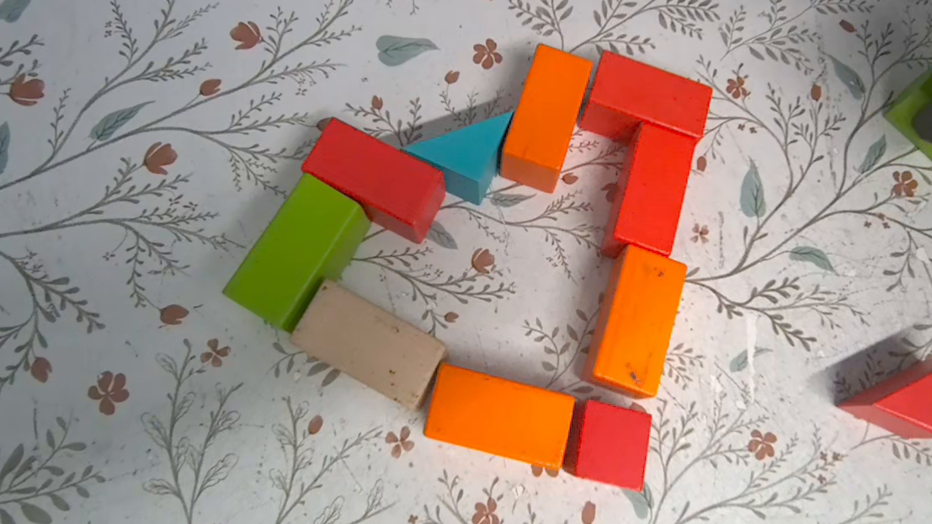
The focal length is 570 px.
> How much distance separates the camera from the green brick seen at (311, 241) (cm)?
24.5 centimetres or so.
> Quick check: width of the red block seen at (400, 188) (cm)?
Best guess: 2.9 centimetres.
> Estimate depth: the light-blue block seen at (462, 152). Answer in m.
0.265 metres or so.
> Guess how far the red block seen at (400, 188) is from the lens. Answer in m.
Roughly 0.258 metres from the viewpoint.
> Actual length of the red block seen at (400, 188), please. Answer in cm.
6.2 centimetres, roughly.
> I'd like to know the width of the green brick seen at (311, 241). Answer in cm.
3.4 centimetres
